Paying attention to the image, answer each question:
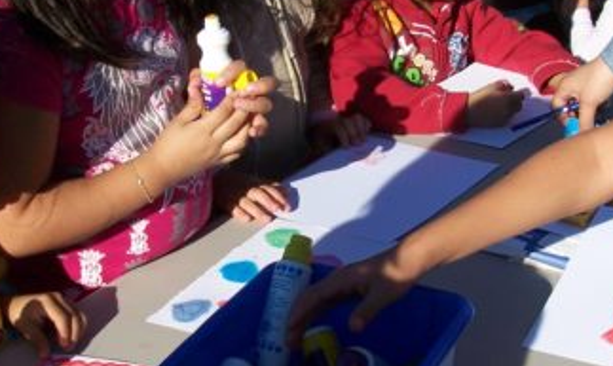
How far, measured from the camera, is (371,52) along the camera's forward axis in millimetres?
2097

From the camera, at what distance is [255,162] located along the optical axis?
1.97 meters

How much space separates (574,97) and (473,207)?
0.68 metres

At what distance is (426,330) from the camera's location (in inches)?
46.8

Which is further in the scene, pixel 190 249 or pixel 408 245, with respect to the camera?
pixel 190 249

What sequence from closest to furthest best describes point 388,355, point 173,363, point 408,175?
point 173,363
point 388,355
point 408,175

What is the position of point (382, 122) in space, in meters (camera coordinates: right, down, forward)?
(0.14, -0.11, 1.96)

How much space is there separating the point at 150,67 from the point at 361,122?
1.57ft

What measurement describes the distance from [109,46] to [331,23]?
2.25 feet

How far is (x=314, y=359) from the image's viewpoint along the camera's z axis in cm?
113

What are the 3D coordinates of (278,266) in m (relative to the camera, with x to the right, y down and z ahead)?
(-0.03, 0.09, 1.18)

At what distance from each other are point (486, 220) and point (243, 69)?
370mm

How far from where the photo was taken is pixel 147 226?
59.8 inches

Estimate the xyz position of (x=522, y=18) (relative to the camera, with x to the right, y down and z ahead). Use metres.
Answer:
(0.61, -0.47, 3.07)

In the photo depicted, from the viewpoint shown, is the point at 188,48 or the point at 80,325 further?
the point at 188,48

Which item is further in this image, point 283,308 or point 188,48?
point 188,48

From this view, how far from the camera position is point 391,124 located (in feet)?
6.41

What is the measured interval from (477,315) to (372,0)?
3.24 feet

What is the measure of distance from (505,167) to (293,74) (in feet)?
1.46

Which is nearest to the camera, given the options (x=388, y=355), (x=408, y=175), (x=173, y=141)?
(x=388, y=355)

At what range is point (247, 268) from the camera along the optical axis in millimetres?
1485

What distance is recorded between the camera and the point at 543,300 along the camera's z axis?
4.51ft

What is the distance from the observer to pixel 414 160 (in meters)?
1.82
